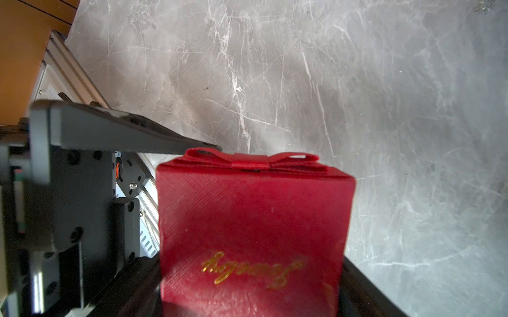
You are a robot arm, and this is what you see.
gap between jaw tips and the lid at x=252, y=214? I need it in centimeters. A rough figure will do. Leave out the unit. 4
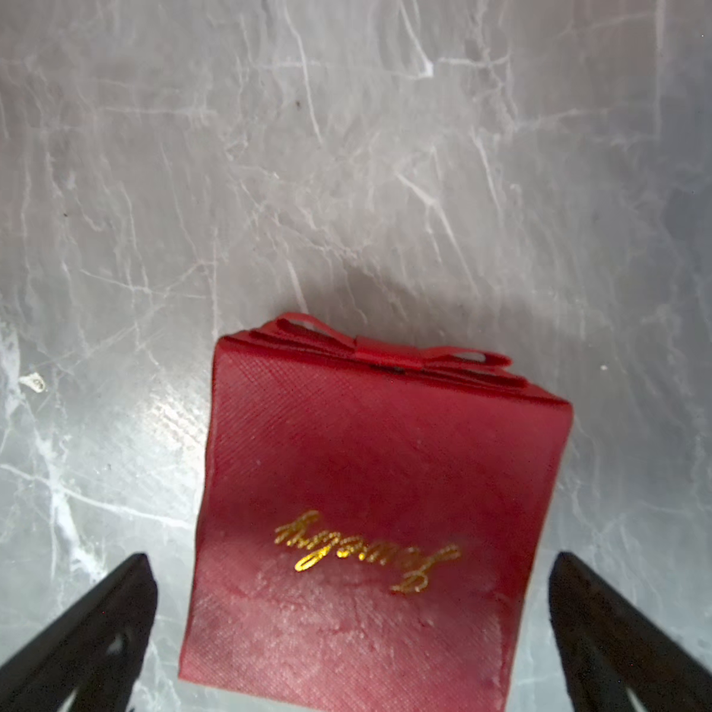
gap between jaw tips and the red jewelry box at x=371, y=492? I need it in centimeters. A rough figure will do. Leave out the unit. 2
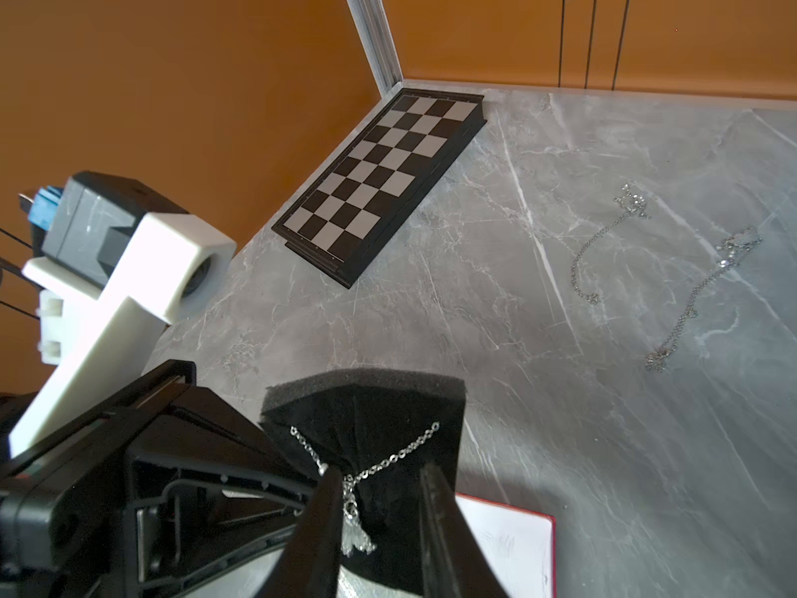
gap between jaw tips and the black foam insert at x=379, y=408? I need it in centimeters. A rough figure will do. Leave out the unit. 3
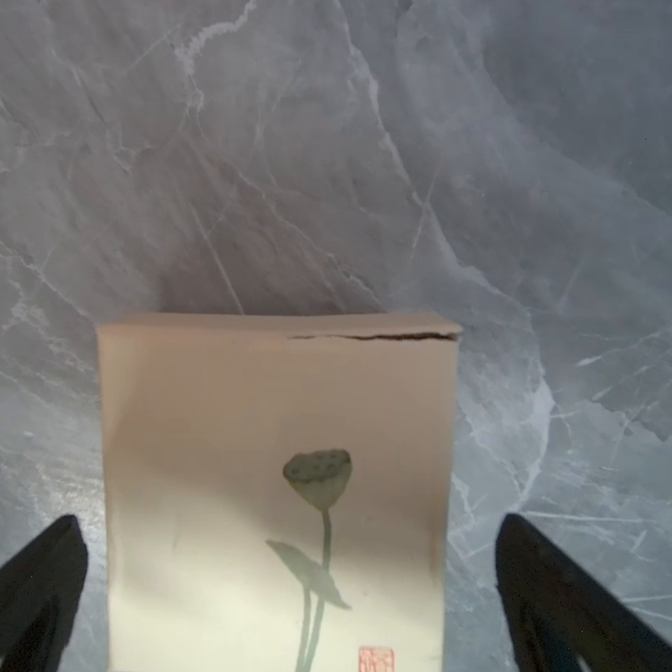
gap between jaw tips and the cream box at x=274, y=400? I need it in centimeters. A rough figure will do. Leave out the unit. 3
